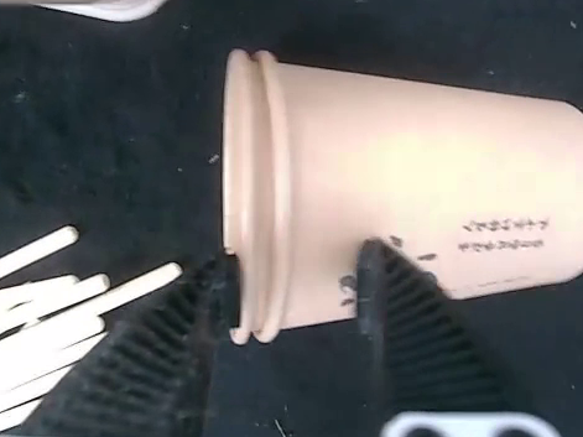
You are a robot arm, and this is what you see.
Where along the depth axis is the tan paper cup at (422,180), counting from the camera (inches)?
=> 5.4 inches.
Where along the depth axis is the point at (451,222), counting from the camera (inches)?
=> 5.6 inches.
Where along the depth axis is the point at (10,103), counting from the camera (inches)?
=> 6.6 inches.
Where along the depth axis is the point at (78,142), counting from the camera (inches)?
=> 6.8 inches.
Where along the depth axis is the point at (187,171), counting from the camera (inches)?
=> 6.9 inches.
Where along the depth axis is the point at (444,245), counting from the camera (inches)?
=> 5.7 inches.
